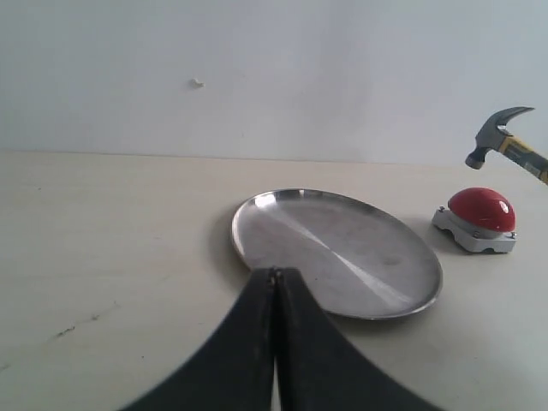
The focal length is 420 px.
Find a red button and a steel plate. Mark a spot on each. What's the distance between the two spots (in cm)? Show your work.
Red button: pixel (482, 207), depth: about 59.2 cm
Steel plate: pixel (366, 267), depth: about 50.7 cm
Difference in the image plane: about 19.3 cm
Depth difference = 59.2 - 50.7 = 8.5 cm
Distance = sqrt(difference in the image plane^2 + depth difference^2) = sqrt(19.3^2 + 8.5^2) = 21.1 cm
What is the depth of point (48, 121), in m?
0.605
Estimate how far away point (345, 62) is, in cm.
70.2
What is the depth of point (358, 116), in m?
0.768
